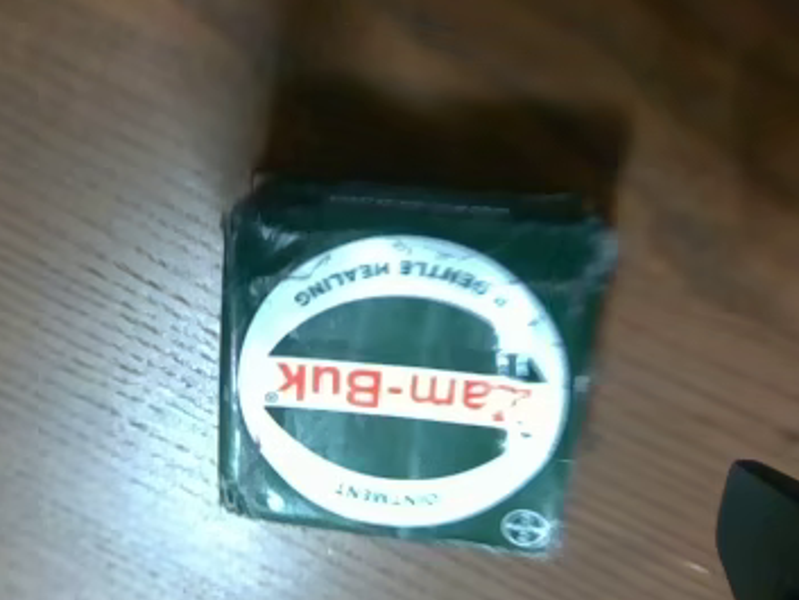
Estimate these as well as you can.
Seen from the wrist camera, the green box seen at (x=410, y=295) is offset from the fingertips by 0.6 in to the right.
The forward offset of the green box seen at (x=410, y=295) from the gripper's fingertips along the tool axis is 1.5 in.
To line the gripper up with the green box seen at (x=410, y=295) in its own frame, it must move 0.7 in up.
